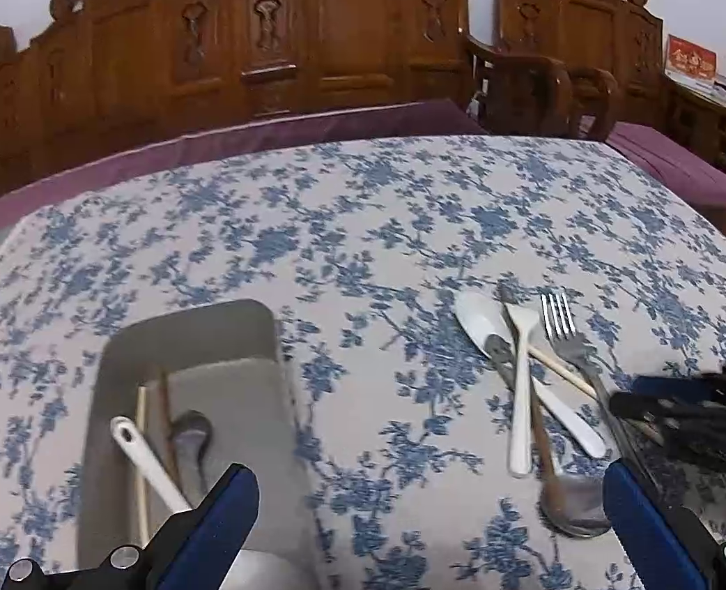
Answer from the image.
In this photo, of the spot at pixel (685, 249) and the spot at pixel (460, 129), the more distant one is the spot at pixel (460, 129).
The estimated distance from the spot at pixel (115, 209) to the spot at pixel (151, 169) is 48.2 centimeters.
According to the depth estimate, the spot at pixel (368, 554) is 19.5 centimeters from the camera.
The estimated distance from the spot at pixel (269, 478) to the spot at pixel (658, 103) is 176.1 centimeters.
